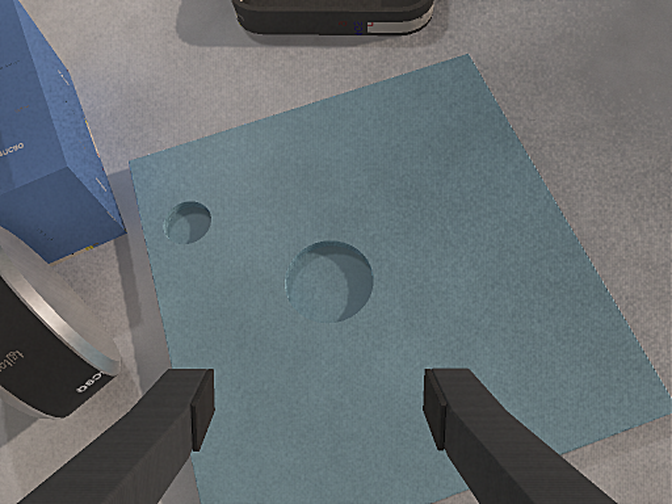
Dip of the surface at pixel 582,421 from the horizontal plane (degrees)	0
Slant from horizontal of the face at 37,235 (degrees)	90
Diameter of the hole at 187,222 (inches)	1
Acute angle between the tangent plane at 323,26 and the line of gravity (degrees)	0
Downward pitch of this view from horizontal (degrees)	65
